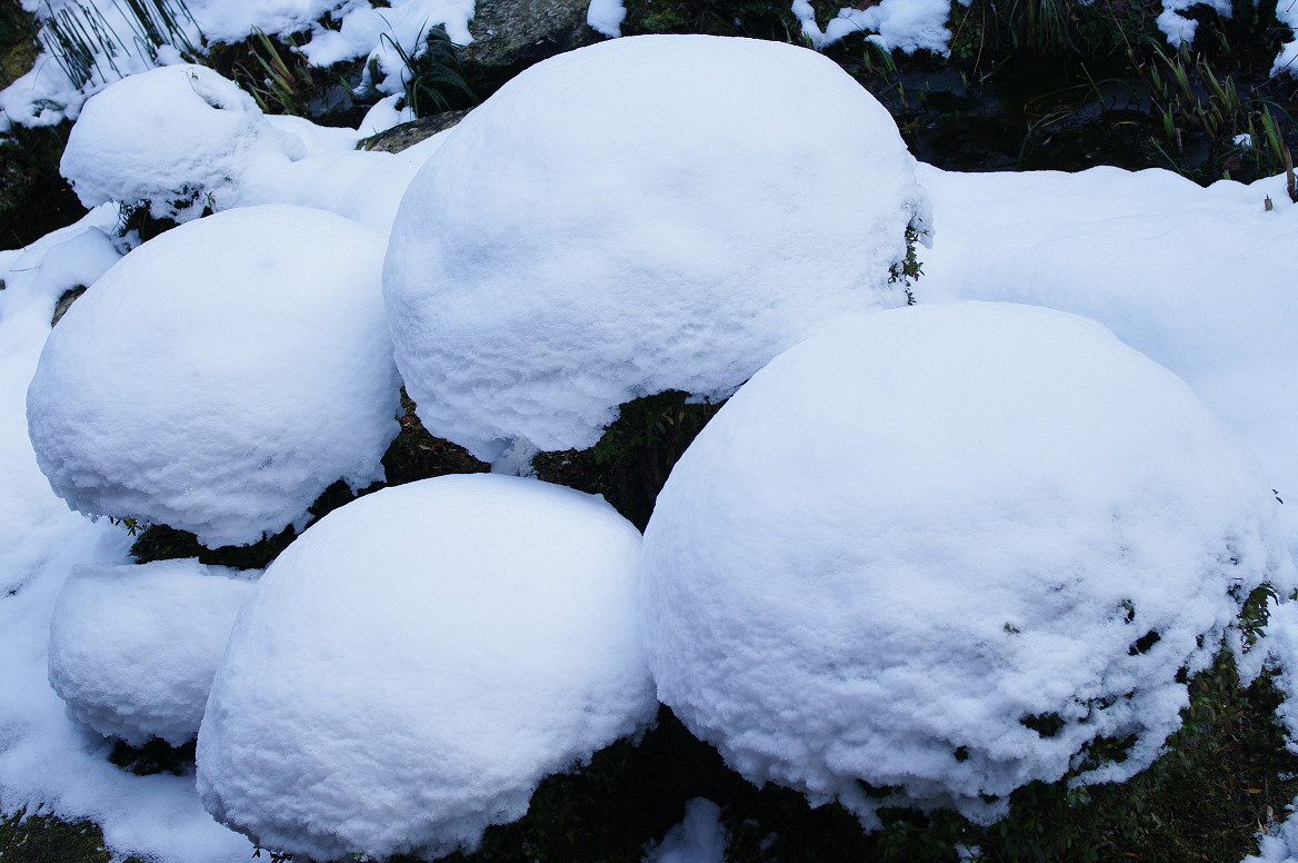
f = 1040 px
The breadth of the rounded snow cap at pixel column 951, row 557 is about eighty centimetres.
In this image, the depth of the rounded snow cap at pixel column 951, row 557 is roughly one hundred twenty-six centimetres.
